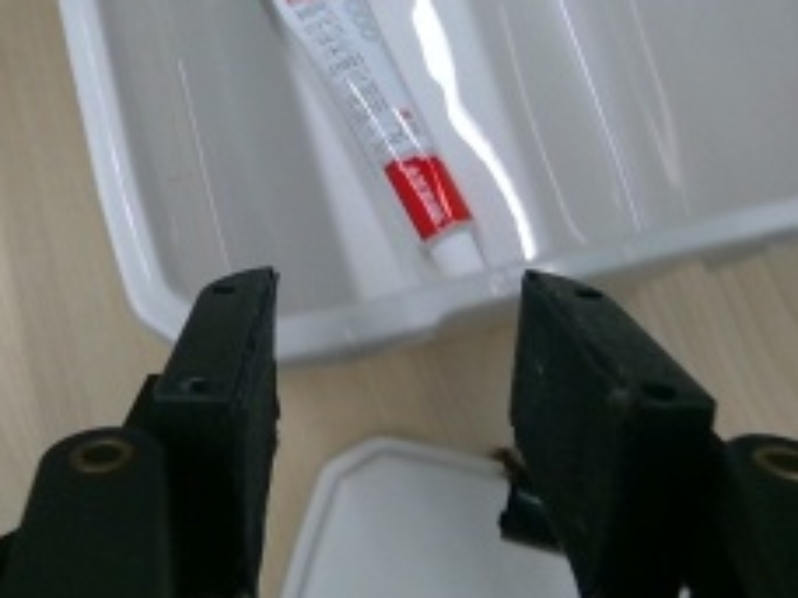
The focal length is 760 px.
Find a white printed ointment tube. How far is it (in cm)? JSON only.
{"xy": [320, 1], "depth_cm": 28.3}
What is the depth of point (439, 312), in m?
0.135
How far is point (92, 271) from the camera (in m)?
0.266
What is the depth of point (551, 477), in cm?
8.9
